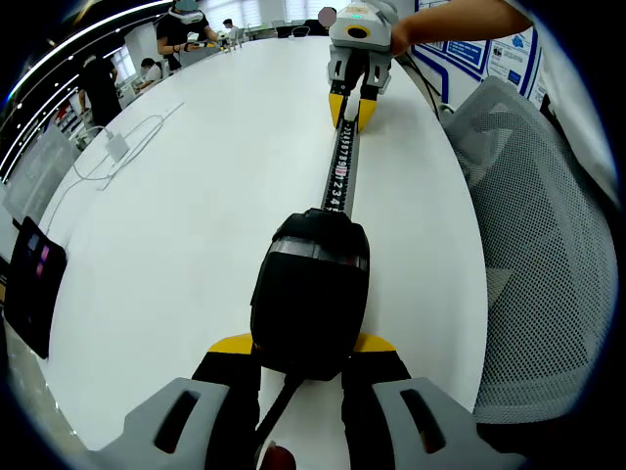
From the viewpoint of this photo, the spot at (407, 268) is 16.1 centimeters away.
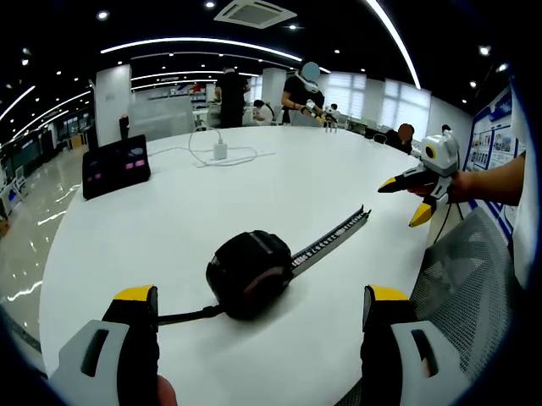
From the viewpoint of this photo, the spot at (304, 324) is 16.5 centimeters away.
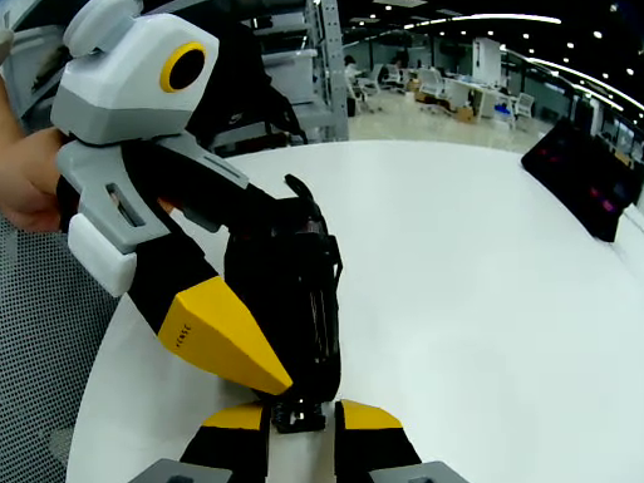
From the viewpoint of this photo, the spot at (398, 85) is 448.9 centimeters away.
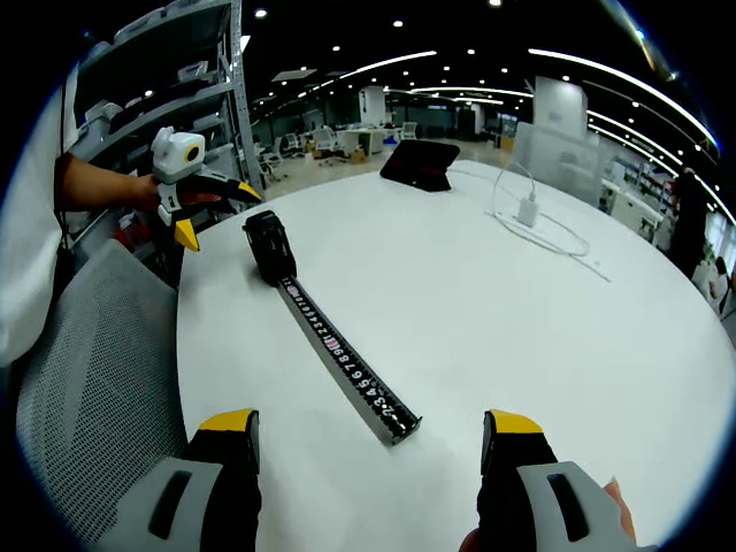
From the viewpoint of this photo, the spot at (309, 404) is 17.6 centimeters away.
